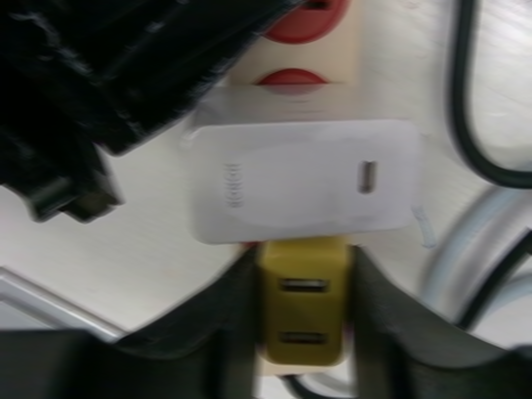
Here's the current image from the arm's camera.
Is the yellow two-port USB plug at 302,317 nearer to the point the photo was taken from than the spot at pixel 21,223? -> Yes.
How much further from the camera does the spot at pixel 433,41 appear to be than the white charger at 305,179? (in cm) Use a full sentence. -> The camera's distance to the spot at pixel 433,41 is greater than its distance to the white charger at 305,179 by 5.6 cm.
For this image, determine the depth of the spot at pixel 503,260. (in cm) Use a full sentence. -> The range from the camera to the spot at pixel 503,260 is 18.1 cm.
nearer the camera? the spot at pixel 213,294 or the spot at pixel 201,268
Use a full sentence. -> Comparing the spot at pixel 213,294 and the spot at pixel 201,268, the smaller distance from the camera belongs to the spot at pixel 213,294.
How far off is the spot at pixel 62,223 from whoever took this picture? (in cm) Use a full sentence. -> The spot at pixel 62,223 appears at a camera distance of 24.1 cm.
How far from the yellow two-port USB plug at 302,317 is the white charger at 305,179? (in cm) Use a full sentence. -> A string stretched from the white charger at 305,179 to the yellow two-port USB plug at 302,317 would measure 4.1 cm.
